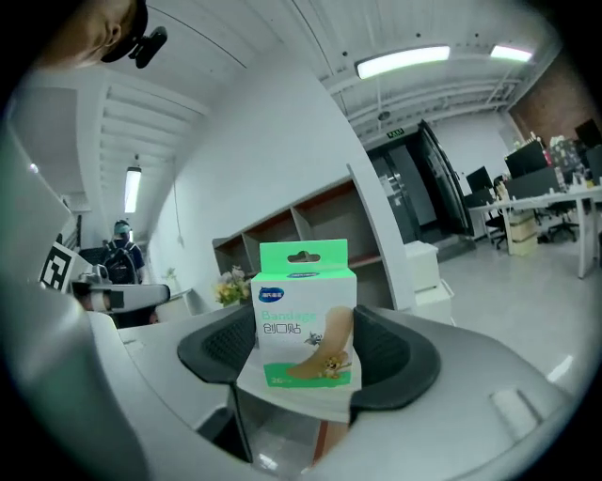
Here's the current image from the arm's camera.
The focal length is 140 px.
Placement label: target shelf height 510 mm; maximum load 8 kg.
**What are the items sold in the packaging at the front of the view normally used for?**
They are normally used to cover and protect small cuts and scrapes.

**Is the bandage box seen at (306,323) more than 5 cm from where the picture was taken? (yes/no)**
Yes.

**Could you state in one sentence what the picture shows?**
The picture shows a green and white box of bandages positioned between the black fingers of a gripper in an office-like room.

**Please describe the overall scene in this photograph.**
A fisheye view shows a robotic gripper with black fingers around a green and white box in an indoor workspace. Behind it are a white wall, an empty shelving unit and some flowers. Desks with monitors stand on the right, near an open dark door, under bright ceiling lights.

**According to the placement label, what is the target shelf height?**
The target shelf height is 510 mm.

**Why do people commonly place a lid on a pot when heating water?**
A lid retains heat, so the water boils sooner.

